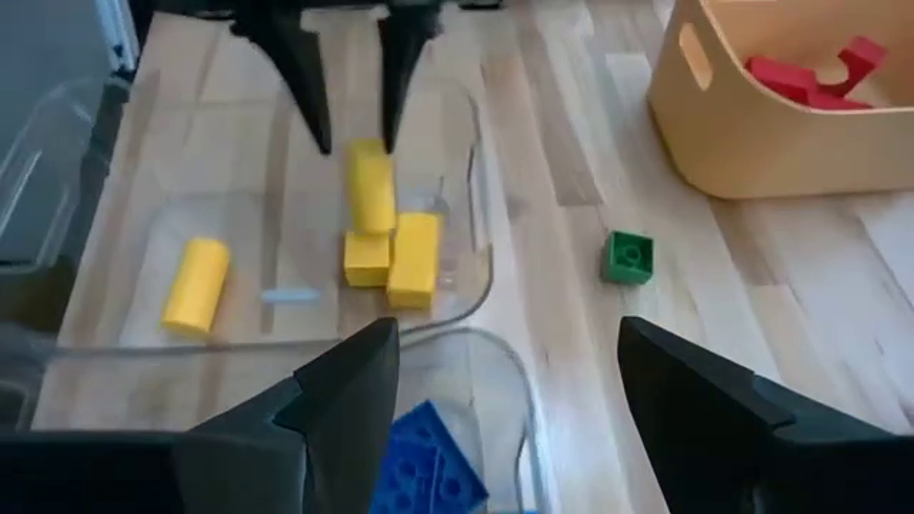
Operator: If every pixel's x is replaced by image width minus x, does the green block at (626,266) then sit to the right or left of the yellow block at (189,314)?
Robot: left
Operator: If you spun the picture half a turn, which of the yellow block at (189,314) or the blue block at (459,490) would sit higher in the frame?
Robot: the blue block
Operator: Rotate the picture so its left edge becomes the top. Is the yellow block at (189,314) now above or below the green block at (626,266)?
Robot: above
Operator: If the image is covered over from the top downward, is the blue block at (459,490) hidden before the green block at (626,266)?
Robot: no
